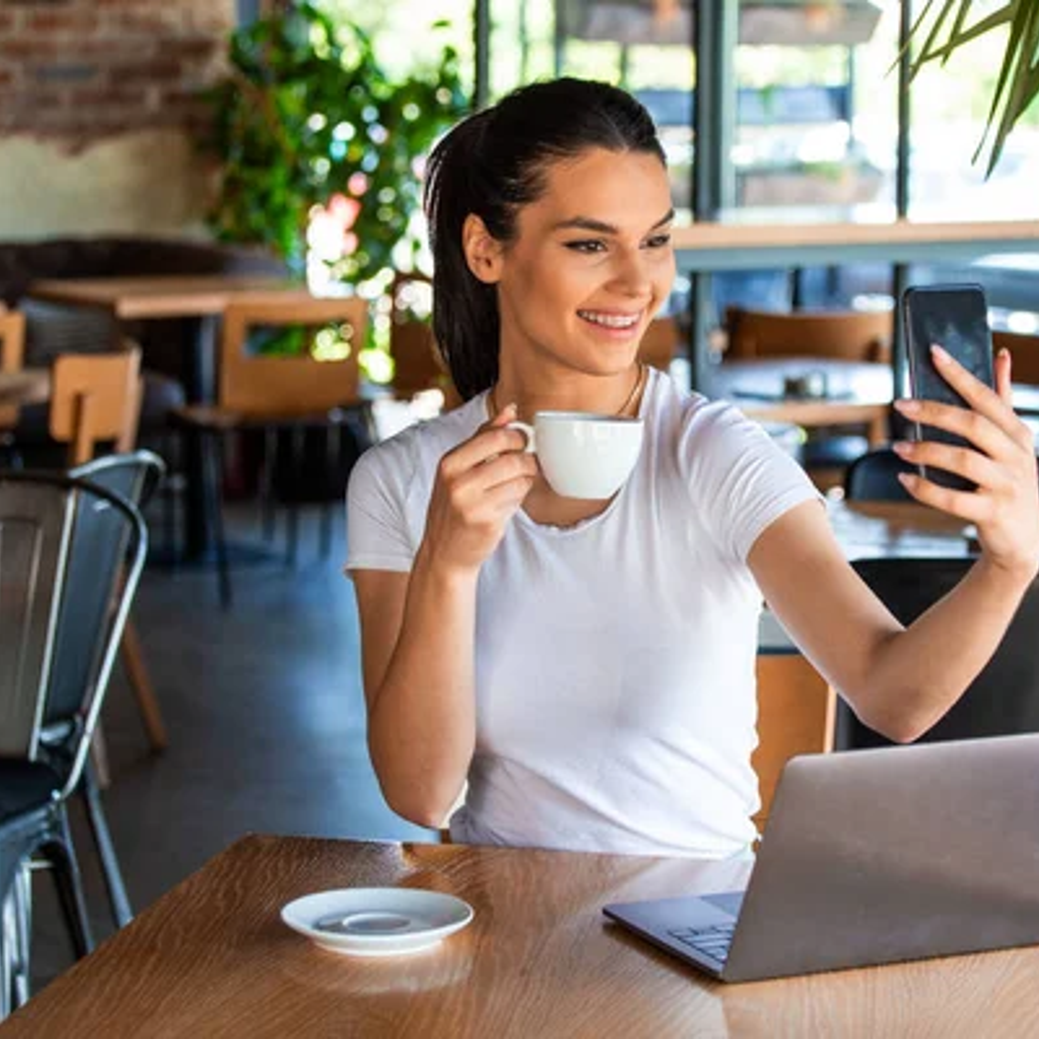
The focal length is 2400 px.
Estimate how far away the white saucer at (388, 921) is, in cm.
172.7
